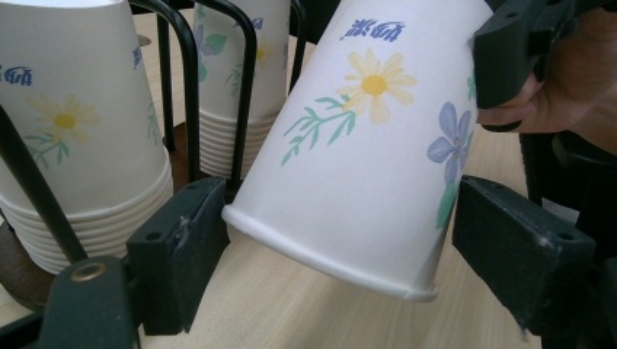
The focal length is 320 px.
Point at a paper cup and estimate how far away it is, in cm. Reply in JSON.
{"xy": [344, 201], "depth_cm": 7.3}
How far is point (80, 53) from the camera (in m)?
0.103
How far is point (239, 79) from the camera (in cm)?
18.8
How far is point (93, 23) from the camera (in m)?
0.103
